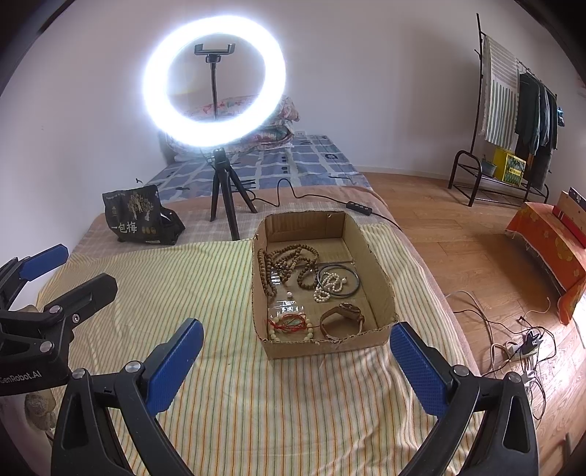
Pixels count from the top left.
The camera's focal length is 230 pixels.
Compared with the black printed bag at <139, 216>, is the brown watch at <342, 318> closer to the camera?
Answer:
Yes.
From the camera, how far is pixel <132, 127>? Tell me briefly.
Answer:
Pixel <132, 127> appears at a camera distance of 72 centimetres.
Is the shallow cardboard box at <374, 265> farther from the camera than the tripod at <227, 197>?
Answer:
No.
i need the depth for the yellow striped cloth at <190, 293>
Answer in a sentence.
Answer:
In this image, the depth of the yellow striped cloth at <190, 293> is roughly 36 centimetres.
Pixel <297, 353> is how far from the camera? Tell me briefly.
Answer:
Pixel <297, 353> lies at roughly 25 centimetres from the camera.
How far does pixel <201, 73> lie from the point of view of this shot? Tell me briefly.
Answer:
The camera depth at pixel <201, 73> is 109 centimetres.
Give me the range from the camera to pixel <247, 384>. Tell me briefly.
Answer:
The camera sees pixel <247, 384> at a depth of 24 centimetres.
